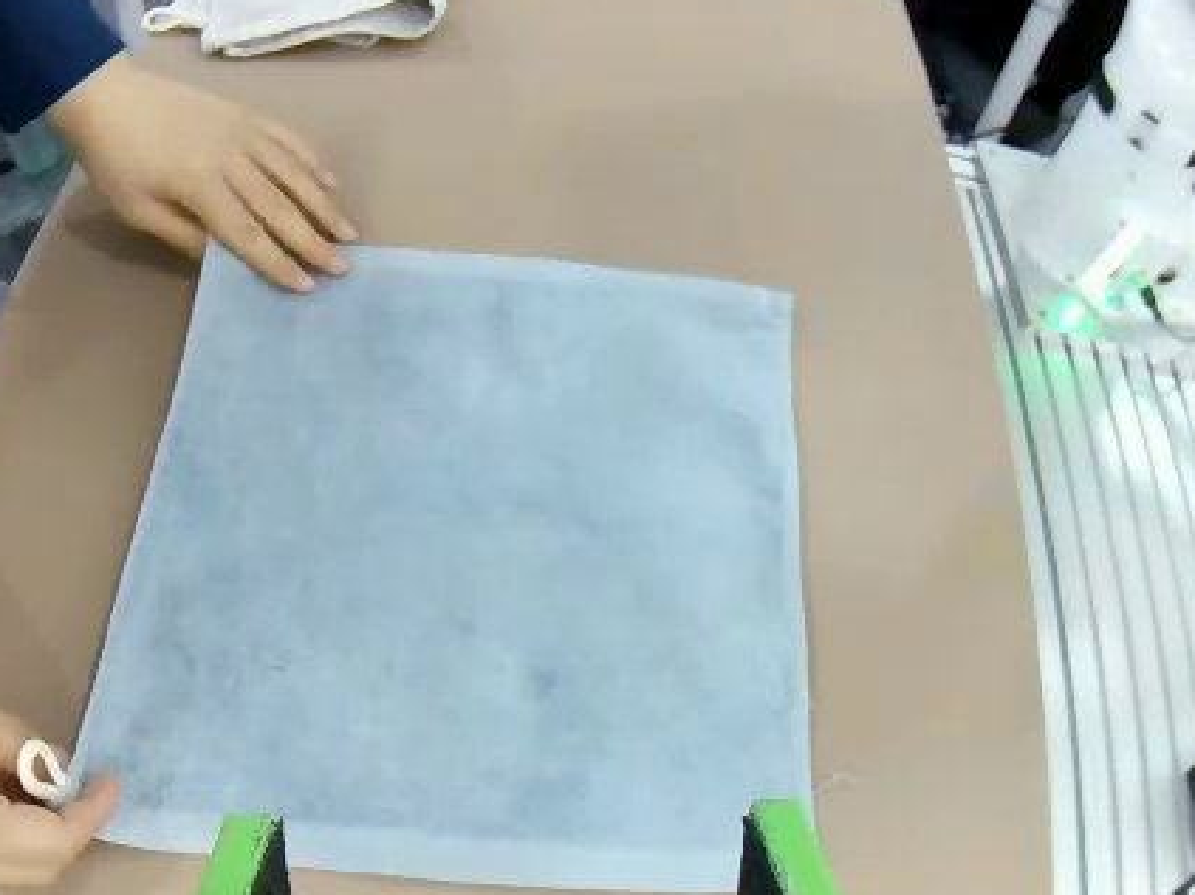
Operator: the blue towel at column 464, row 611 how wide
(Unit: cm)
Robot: Approximately 32.9 centimetres
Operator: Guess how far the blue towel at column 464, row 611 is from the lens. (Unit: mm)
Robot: Approximately 477 millimetres
